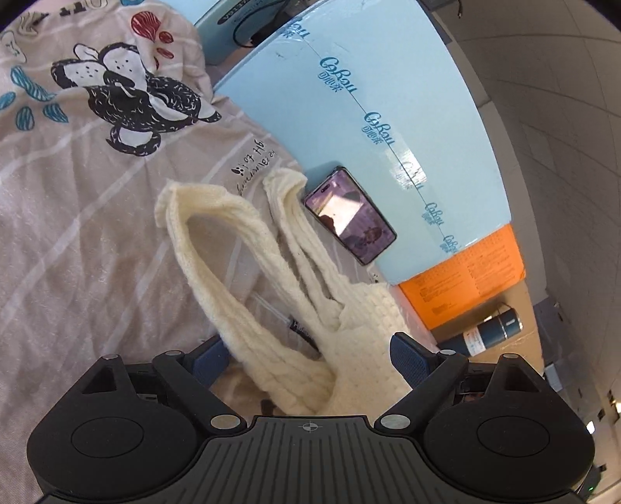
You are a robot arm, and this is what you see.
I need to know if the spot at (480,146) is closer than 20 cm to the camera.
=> No.
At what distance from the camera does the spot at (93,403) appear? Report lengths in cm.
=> 5.5 cm from the camera.
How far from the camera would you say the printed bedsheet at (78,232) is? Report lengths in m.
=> 0.101 m, roughly.
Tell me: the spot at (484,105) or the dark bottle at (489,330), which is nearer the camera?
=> The dark bottle at (489,330).
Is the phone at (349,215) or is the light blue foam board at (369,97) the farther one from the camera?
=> It would be the phone.
